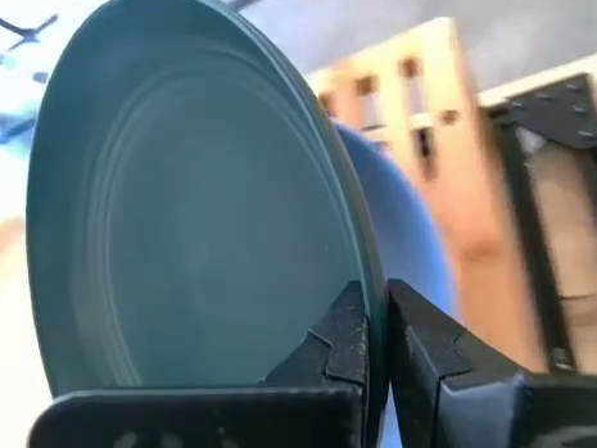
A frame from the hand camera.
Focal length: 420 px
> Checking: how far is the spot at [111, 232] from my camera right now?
About 20.4 cm
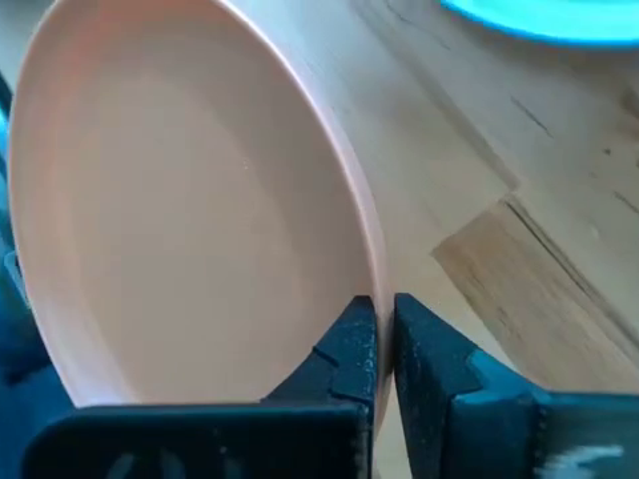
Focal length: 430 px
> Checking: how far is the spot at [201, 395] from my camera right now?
About 16.2 cm
